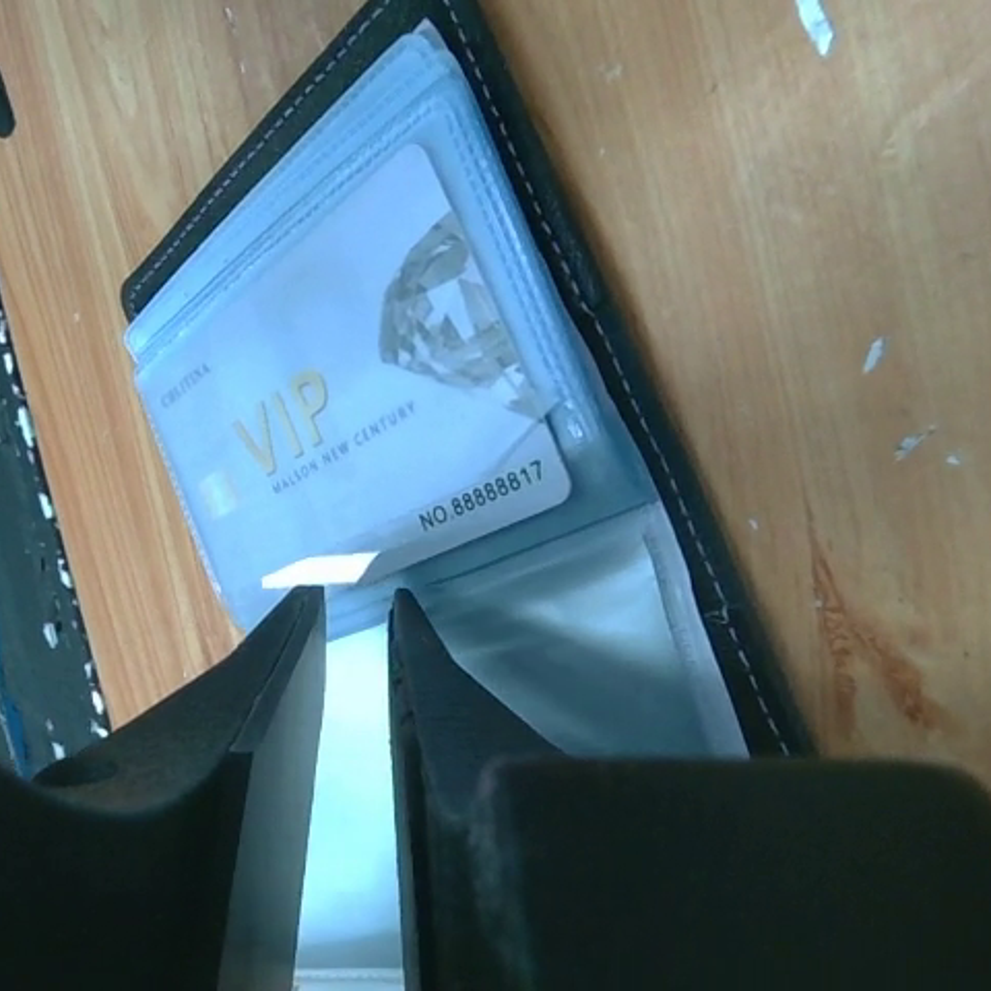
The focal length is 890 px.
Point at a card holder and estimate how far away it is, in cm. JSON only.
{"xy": [409, 87], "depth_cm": 12.4}
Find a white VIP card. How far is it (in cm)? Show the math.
Position in the image: (341, 397)
Edge pixels: (284, 255), (413, 563)
Size in pixels = √((413 - 284)² + (563 - 255)²) = 334 px
Real size ≈ 5.5 cm
Depth = focal length × real size / size in pixels = 890 × 5.5 / 334 = 14.7 cm
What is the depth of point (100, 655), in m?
0.247
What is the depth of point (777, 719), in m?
0.113
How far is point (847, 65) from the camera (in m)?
0.097
